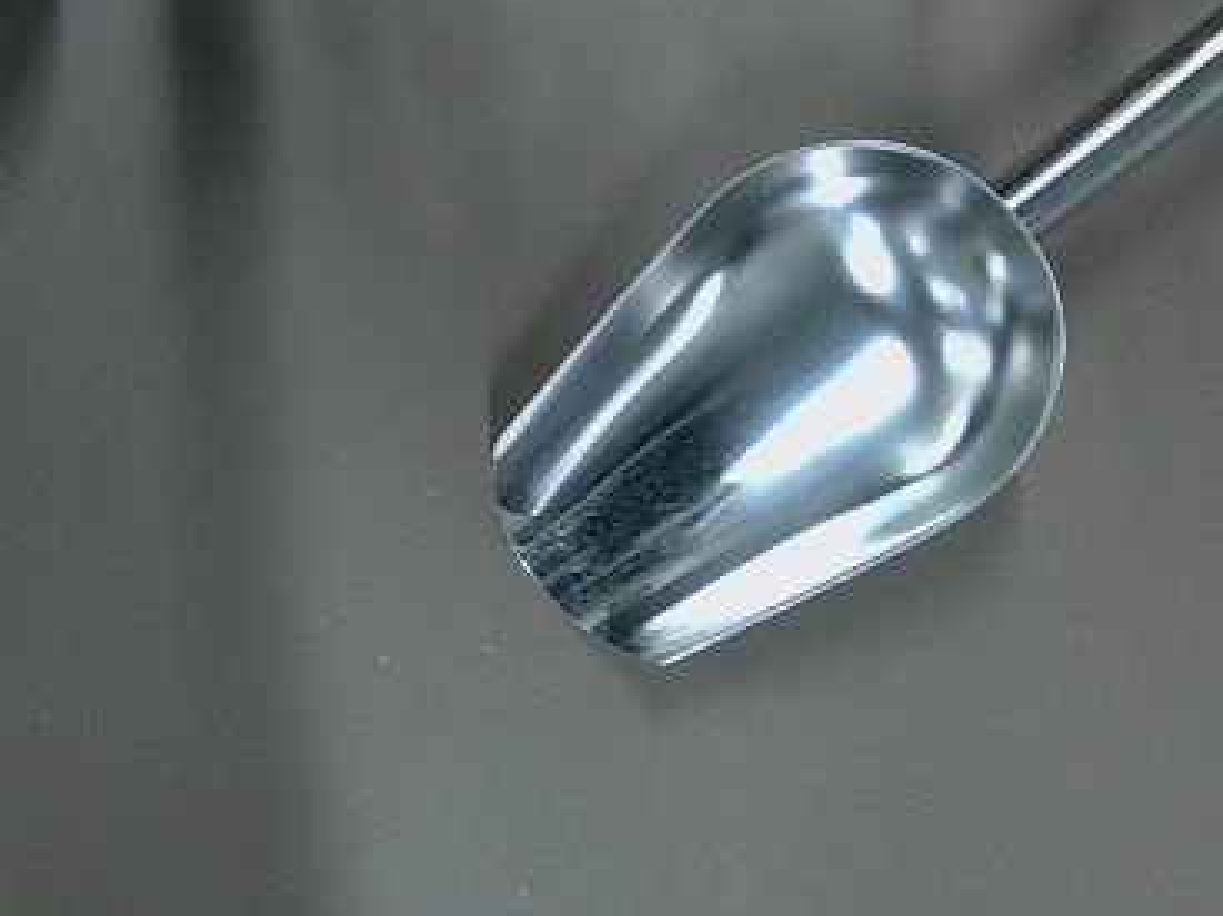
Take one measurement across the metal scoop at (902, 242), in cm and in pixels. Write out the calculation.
Actual span ≈ 8.4 cm
Opposite edges: (807, 147), (1055, 395)
Span in the image = √((1055 - 807)² + (395 - 147)²) = 351 px
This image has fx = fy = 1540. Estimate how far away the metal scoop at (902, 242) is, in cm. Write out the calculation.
Distance from the camera = focal length × actual span / span in the image = 1540 × 8.4 / 351 = 36.9 cm
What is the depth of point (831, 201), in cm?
38.5
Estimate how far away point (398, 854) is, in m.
0.402
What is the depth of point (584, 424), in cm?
39.3
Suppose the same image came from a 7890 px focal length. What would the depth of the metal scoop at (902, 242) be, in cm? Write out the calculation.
Distance from the camera = focal length × actual span / span in the image = 7890 × 8.4 / 351 = 188.8 cm
